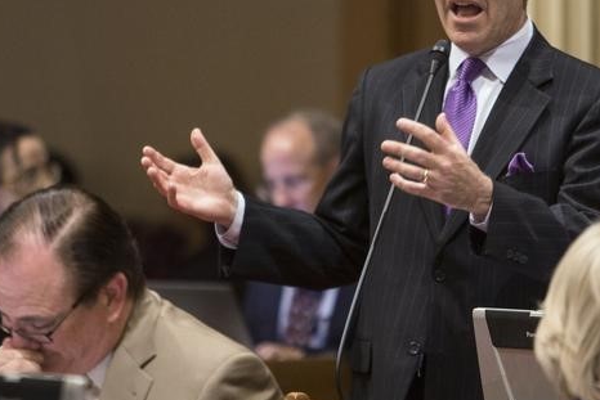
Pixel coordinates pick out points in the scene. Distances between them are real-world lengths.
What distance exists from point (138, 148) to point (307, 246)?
12.1m

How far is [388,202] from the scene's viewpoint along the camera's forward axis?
24.7ft

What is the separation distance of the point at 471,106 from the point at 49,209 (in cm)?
153

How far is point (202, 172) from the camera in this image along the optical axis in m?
7.37

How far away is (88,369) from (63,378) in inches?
51.9

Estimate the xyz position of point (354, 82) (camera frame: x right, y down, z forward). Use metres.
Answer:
(0.24, -0.52, 16.98)

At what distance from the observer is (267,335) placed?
13.9 m

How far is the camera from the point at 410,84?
26.1 ft

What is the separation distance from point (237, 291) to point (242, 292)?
0.24ft

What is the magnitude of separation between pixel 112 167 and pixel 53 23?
2.76 feet

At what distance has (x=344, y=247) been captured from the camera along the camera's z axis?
794cm

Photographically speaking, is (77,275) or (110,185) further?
(110,185)

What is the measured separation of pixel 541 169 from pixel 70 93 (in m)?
12.8

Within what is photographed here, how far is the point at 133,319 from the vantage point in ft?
21.0

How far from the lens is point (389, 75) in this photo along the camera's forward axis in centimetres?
804

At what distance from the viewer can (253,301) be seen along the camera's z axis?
14.0 m

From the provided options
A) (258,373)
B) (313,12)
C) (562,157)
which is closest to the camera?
(258,373)

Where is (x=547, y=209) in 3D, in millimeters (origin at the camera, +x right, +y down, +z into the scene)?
(454, 17, 7076)

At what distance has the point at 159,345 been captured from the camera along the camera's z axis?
624cm

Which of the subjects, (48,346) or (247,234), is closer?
(48,346)

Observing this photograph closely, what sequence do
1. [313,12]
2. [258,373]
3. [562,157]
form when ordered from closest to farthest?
[258,373] < [562,157] < [313,12]

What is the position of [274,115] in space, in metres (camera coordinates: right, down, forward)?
(-0.13, -0.43, 19.64)

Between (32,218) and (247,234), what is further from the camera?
(247,234)
